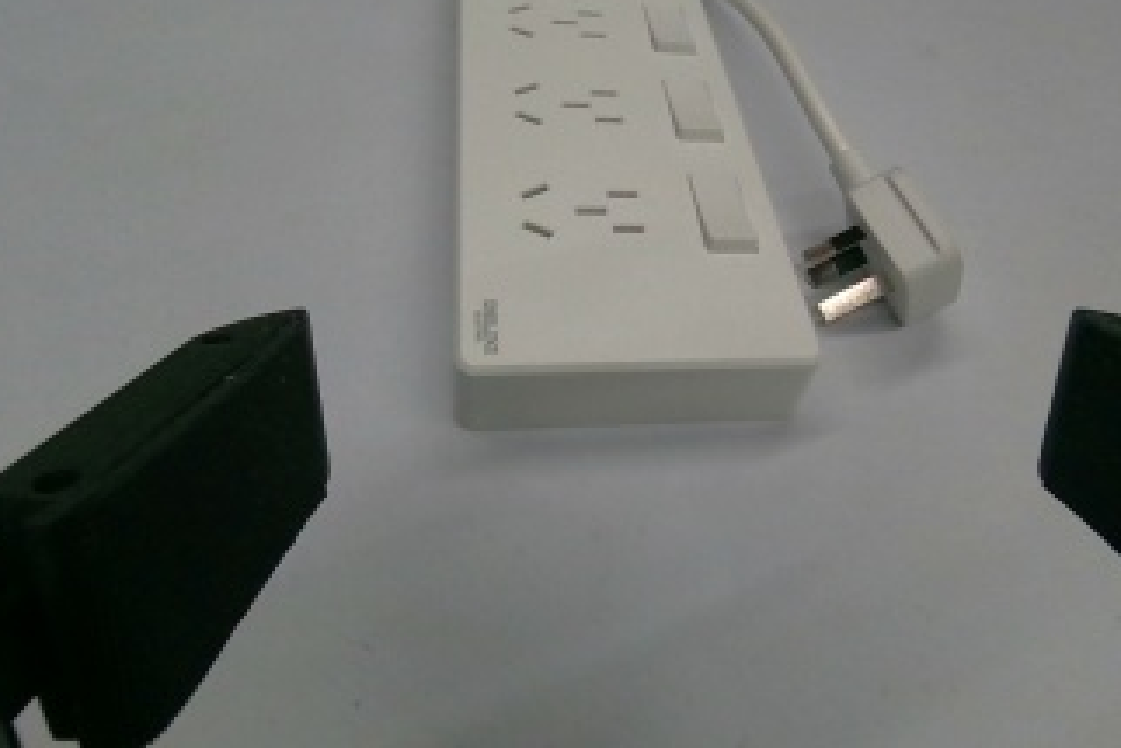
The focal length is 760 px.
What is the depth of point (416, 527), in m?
0.17
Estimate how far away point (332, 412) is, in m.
0.18
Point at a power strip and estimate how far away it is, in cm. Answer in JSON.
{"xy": [635, 321], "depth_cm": 17.6}
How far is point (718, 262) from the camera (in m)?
0.19
